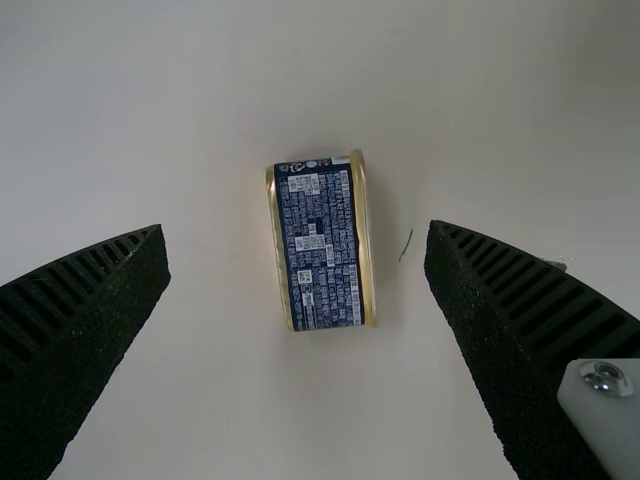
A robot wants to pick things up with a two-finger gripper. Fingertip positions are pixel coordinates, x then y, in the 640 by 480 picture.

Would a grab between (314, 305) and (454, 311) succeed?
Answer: No

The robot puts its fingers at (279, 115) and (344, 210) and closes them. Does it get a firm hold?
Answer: No

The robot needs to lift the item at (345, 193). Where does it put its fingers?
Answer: [[256, 246], [379, 231]]

